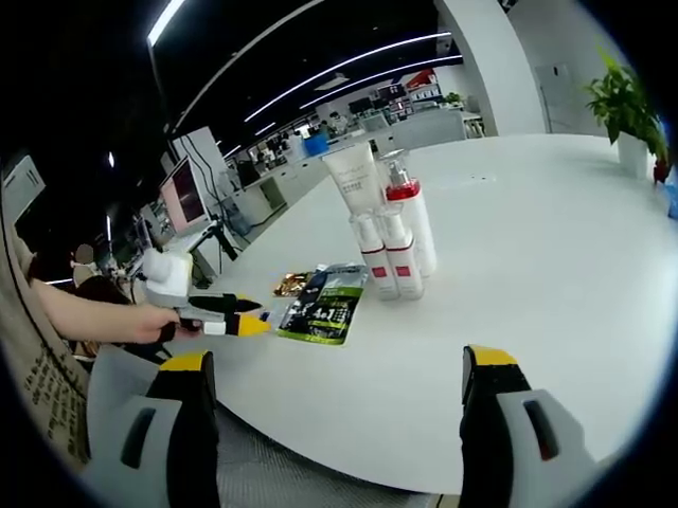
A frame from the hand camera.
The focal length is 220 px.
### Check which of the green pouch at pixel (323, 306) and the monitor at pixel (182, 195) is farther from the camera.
the monitor

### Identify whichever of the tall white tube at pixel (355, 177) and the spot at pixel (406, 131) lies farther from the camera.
the spot at pixel (406, 131)

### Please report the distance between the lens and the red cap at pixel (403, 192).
approx. 22.9 centimetres

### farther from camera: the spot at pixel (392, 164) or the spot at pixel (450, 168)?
the spot at pixel (450, 168)

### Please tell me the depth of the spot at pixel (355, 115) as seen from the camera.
approx. 449.4 centimetres

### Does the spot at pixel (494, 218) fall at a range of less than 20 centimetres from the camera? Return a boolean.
false

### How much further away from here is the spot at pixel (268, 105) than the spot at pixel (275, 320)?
approx. 368.8 centimetres

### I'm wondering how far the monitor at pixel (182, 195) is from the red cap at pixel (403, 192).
approx. 72.5 centimetres

